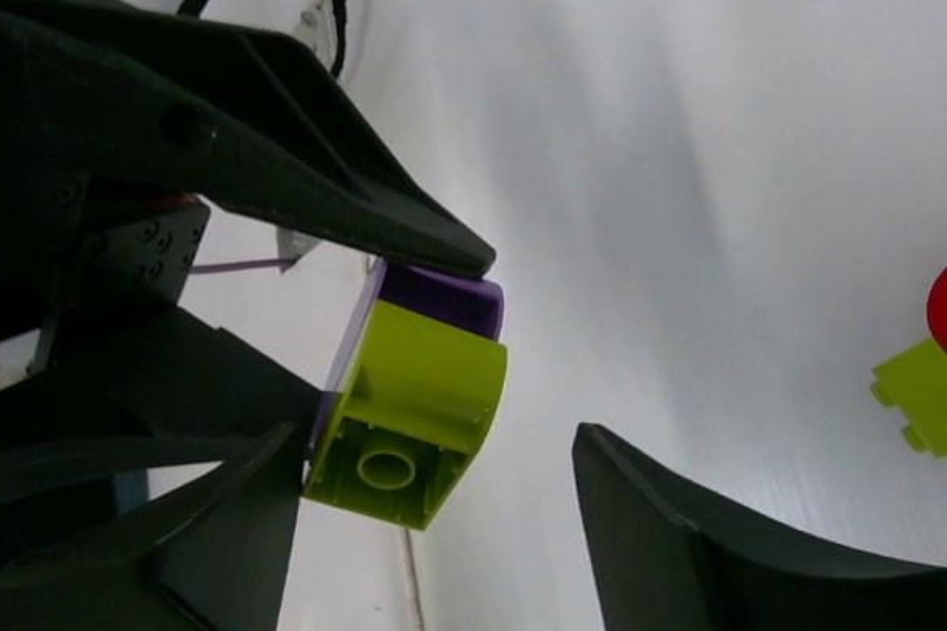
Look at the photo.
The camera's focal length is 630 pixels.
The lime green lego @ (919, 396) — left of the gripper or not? No
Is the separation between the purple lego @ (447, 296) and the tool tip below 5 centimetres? Yes
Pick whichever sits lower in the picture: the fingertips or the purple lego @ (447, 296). The fingertips
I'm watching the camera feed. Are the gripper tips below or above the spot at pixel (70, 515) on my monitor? Above
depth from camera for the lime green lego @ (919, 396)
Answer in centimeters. 18.7 centimetres
